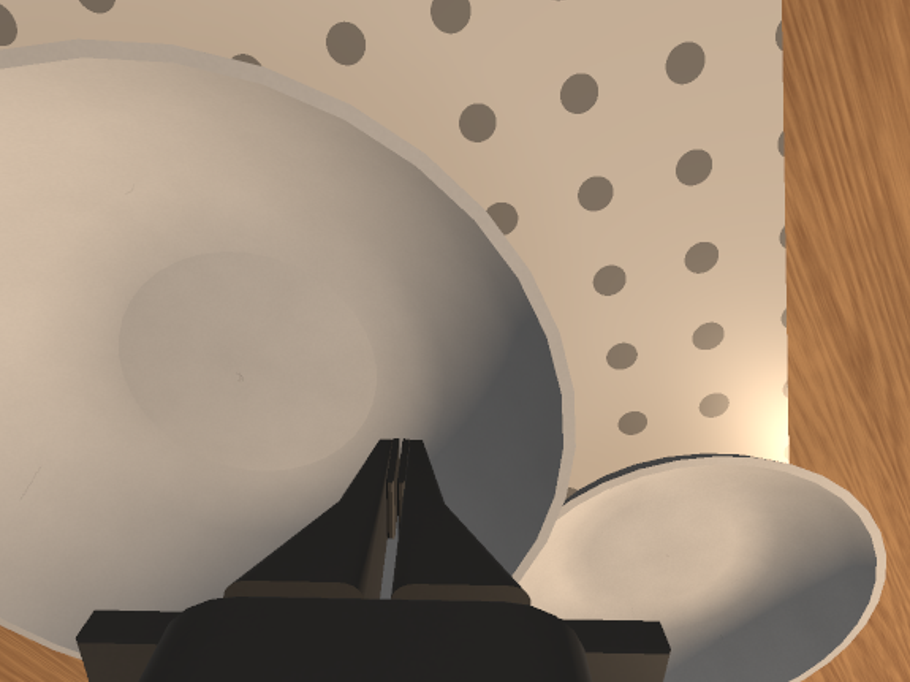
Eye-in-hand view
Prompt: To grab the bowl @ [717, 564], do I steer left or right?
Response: Right

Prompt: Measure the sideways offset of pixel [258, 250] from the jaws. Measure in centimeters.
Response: Left: 4.2 centimeters

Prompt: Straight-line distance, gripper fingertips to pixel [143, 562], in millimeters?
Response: Approx. 106 millimeters

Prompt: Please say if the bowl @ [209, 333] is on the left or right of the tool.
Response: Left

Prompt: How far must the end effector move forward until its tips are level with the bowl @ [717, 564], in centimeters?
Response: Approx. 4.0 centimeters

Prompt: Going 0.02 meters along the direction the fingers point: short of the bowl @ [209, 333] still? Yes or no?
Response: Yes

